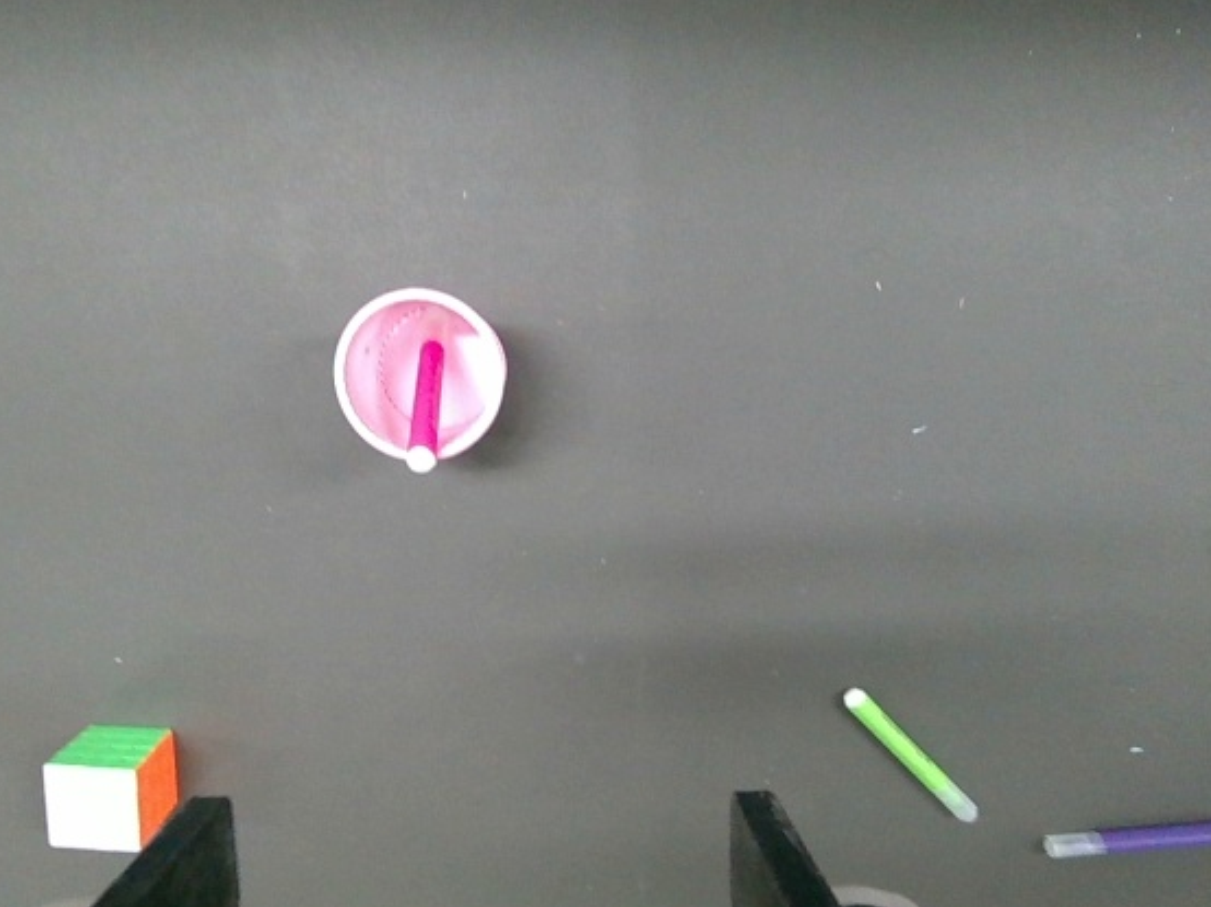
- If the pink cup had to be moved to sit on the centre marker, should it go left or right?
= right
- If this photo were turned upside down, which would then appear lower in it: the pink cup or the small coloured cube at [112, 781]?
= the pink cup
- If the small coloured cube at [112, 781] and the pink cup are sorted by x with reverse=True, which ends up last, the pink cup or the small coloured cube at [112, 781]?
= the small coloured cube
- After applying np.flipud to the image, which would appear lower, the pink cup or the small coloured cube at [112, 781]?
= the pink cup
